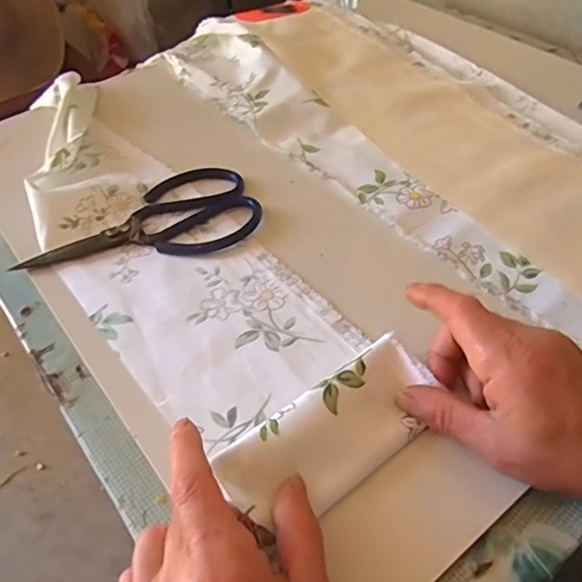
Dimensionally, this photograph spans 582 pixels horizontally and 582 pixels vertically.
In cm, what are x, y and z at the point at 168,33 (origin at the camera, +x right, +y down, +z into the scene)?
(-38.8, -81.4, 176.9)

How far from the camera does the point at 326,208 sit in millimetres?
482

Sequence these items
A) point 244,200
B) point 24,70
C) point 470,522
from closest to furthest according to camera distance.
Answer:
point 470,522
point 244,200
point 24,70

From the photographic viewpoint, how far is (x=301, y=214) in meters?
0.483

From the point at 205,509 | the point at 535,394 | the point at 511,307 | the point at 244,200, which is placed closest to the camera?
the point at 205,509

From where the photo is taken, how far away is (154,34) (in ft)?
5.797

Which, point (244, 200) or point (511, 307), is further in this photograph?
point (244, 200)

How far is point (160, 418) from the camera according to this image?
0.353 metres

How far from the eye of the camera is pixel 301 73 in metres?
0.597

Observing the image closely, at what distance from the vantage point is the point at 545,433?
0.911 feet

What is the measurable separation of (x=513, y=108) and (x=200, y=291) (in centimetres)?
37.2

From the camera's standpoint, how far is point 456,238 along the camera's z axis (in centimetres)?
44.3

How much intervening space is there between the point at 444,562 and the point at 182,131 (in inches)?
17.77

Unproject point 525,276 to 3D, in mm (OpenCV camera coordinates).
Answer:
(171, -11, 412)

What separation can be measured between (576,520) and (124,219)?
39.6 centimetres

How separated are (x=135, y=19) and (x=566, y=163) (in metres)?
1.614

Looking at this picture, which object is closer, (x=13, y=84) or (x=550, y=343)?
(x=550, y=343)

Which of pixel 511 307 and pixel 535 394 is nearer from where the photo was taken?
pixel 535 394

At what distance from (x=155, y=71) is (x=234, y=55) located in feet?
0.312

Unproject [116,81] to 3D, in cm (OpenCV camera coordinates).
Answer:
(-20.3, -24.4, 65.1)

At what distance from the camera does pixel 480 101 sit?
0.568 metres

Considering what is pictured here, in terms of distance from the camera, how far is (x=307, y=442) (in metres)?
0.315

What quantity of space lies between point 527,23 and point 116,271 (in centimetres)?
69.1
